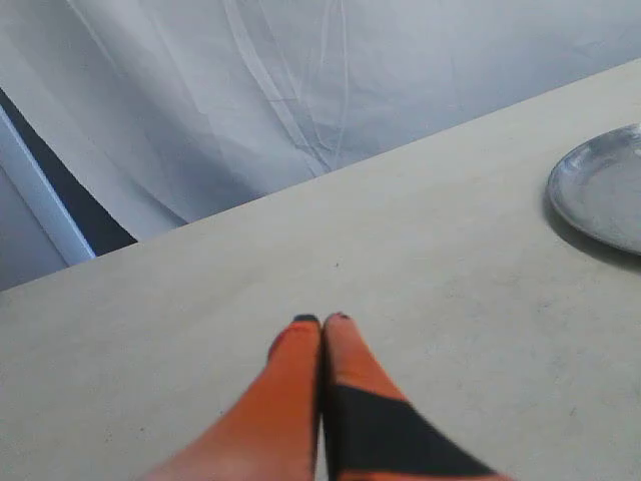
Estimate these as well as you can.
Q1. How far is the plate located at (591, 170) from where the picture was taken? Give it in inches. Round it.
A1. 19 in

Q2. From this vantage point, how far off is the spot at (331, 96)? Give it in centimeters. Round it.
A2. 78 cm

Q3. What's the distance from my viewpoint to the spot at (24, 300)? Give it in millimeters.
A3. 641 mm

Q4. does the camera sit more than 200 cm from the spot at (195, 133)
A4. no

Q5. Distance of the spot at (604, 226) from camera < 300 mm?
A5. no

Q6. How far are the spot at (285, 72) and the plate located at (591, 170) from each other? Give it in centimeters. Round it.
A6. 45 cm

